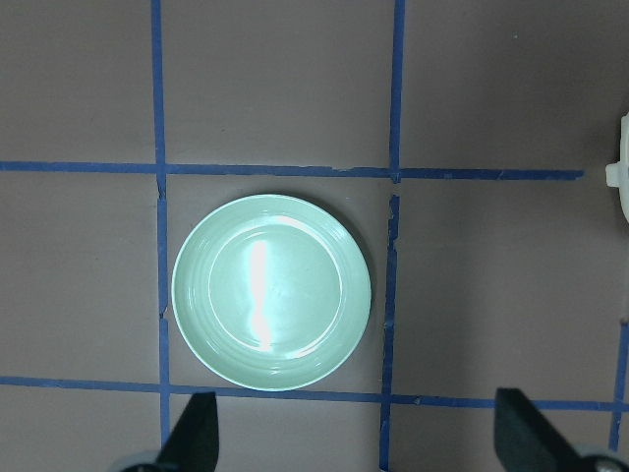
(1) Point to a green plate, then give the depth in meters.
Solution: 270,291, 0.483 m
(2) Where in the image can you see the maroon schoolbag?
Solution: can't see any maroon schoolbag
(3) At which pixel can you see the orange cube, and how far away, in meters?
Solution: can't see any orange cube
